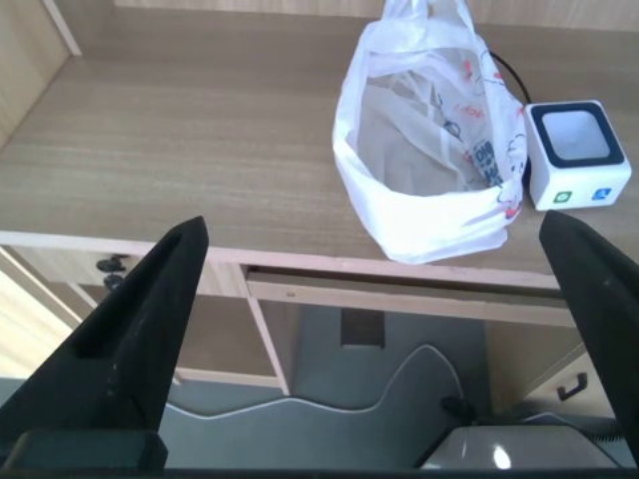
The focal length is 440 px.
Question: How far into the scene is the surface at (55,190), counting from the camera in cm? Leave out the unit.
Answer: 52

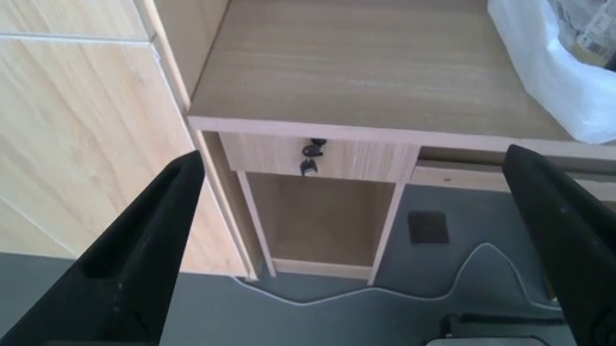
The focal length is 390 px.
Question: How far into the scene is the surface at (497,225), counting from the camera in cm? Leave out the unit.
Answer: 118

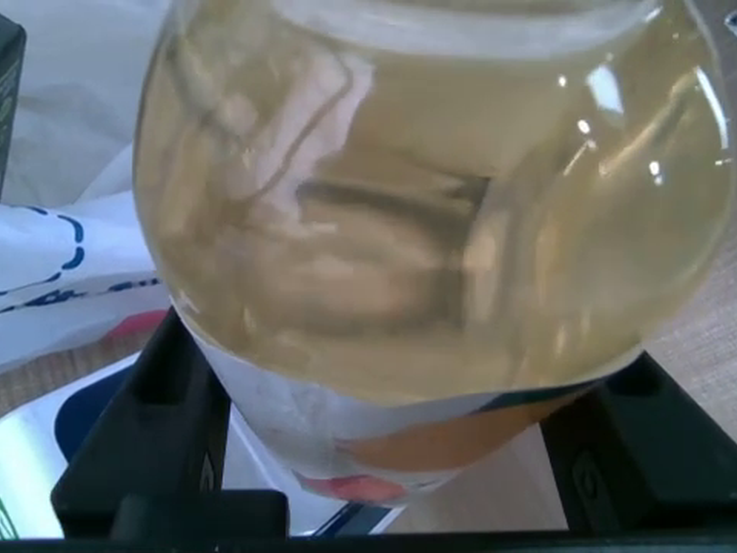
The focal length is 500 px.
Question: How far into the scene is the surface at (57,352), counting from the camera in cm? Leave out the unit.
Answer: 17

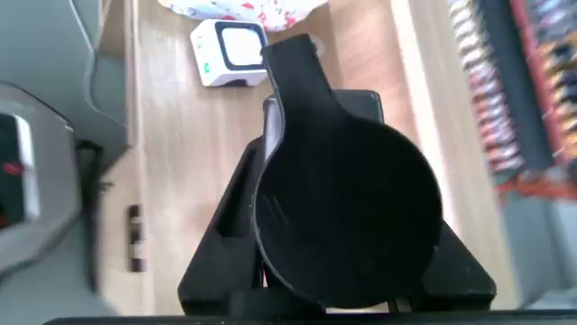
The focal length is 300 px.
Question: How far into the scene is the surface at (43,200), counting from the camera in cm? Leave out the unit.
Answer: 67

